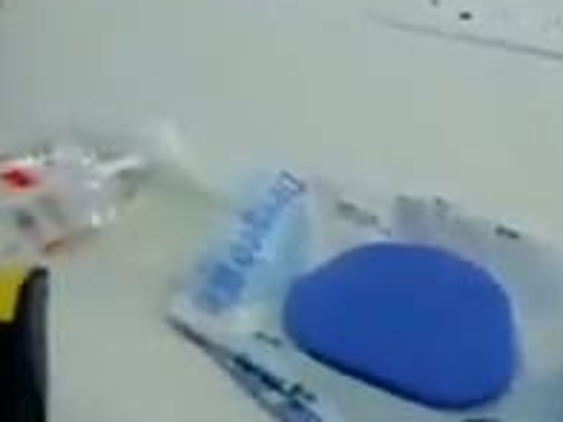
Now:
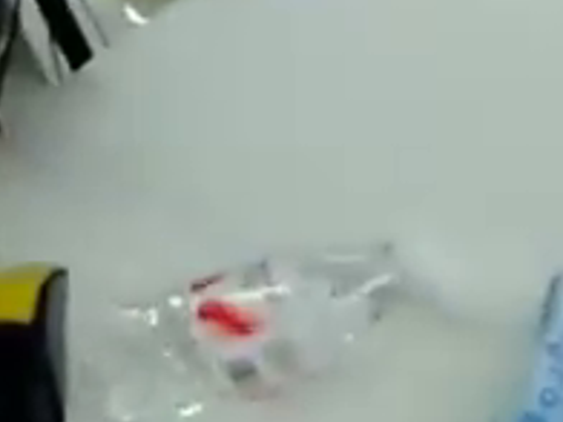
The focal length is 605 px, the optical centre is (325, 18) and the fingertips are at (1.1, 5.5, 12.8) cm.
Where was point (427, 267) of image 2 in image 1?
[180, 158]
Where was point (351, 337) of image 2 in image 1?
[111, 208]
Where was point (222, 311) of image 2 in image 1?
[16, 173]
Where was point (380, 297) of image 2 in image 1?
[133, 177]
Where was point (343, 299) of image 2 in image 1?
[97, 170]
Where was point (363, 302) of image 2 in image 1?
[115, 179]
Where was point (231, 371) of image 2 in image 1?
[17, 220]
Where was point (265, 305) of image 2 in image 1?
[43, 168]
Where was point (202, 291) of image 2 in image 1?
[6, 160]
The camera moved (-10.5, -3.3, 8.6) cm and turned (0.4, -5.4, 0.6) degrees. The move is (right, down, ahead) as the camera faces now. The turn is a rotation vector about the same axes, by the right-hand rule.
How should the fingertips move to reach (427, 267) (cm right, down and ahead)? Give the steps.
Match in image 1: (180, 158)
Lens distortion: too large to triangulate
Estimated depth: about 26.1 cm
Right of the camera: about 4.8 cm
Down from the camera: about 11.6 cm
From the fingertips = (right, down, depth) - fingertips = (4.8, 11.6, 26.1) - (1.1, 5.5, 12.8) = (3.7, 6.1, 13.3) cm
Between the fingers? no
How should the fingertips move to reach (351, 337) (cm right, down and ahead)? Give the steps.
Match in image 1: (111, 208)
Lens distortion: too large to triangulate
Estimated depth: about 24.7 cm
Right of the camera: about 1.2 cm
Down from the camera: about 14.5 cm
From the fingertips = (right, down, depth) - fingertips = (1.2, 14.5, 24.7) - (1.1, 5.5, 12.8) = (0.1, 9.0, 11.9) cm
Between the fingers? no
